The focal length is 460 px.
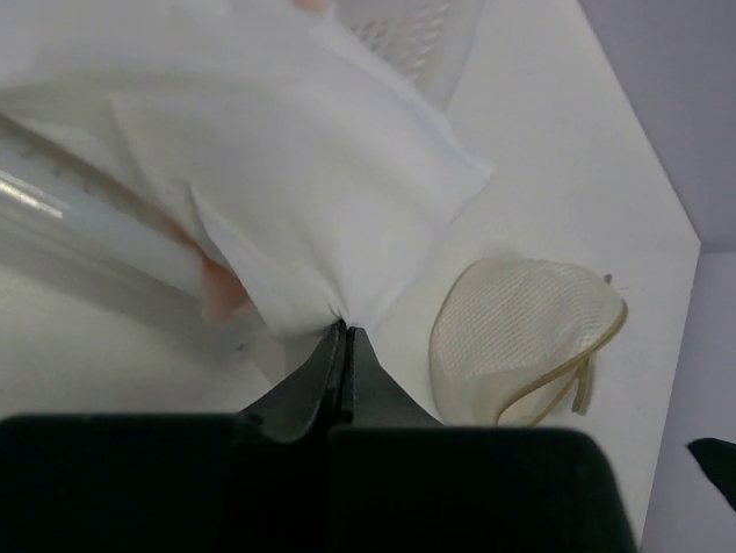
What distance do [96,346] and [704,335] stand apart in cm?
97.7

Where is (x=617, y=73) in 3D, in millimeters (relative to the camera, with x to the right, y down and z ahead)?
(333, -271, 605)

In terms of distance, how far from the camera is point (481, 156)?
43.0 centimetres

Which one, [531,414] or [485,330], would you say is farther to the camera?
[531,414]

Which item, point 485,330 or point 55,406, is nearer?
point 55,406

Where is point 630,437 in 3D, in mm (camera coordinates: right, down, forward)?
(398, 244, 679)

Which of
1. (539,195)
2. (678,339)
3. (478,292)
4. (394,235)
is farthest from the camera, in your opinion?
(678,339)

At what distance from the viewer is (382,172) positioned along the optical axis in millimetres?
177

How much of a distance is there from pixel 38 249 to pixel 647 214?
2.494 ft

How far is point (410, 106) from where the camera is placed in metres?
0.199

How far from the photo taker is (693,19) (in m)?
0.510

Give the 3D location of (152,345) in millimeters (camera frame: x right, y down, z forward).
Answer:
(-120, 39, 252)

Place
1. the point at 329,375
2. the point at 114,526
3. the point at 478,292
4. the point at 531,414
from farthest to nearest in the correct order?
the point at 531,414 > the point at 478,292 > the point at 329,375 > the point at 114,526

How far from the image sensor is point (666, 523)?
739mm

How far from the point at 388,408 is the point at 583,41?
617 millimetres

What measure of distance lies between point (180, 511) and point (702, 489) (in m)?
0.955

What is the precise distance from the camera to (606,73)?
1.938 feet

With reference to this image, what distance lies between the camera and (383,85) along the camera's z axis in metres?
0.196

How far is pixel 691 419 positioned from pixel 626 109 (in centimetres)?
54.8

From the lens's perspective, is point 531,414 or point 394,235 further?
point 531,414

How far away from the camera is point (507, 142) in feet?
1.497

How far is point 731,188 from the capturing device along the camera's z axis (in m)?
0.712

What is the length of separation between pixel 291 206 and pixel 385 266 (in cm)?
4.1
